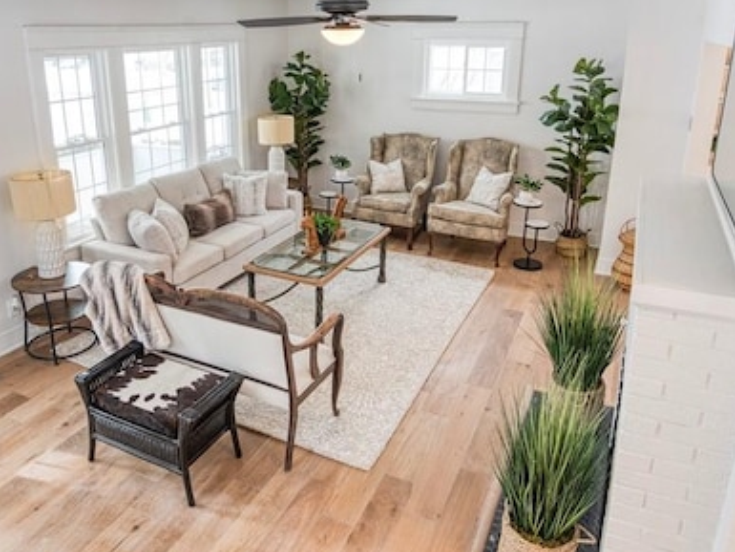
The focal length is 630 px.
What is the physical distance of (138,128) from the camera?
5306mm

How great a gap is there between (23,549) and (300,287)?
2.94 metres

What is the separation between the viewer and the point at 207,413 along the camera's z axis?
3.06 meters

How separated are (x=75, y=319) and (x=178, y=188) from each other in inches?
60.8

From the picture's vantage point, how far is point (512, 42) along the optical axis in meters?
6.15

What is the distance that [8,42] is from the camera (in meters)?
3.93

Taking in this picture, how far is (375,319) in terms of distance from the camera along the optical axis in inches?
192

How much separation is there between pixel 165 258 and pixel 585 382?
299 cm

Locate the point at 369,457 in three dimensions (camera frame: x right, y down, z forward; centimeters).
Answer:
(1, 95, 343)

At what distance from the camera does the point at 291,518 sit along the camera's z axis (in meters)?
3.04

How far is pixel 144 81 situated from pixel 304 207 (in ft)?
7.74

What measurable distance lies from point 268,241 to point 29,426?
103 inches

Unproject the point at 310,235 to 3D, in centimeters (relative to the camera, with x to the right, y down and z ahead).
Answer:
(-45, -32, 490)

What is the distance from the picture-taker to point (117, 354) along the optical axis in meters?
3.33

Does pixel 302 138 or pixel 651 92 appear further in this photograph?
pixel 302 138

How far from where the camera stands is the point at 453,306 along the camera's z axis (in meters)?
5.16

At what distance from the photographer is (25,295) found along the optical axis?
14.3 ft

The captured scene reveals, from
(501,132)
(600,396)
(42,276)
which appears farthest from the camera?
(501,132)

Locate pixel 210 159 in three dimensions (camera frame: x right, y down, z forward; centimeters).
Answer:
(-159, -119, 622)

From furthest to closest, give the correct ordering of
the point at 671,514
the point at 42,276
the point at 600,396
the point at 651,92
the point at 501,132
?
the point at 501,132 > the point at 651,92 > the point at 42,276 > the point at 600,396 > the point at 671,514

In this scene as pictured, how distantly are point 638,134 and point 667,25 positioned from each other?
0.87 metres

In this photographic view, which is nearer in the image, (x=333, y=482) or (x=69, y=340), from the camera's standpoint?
(x=333, y=482)
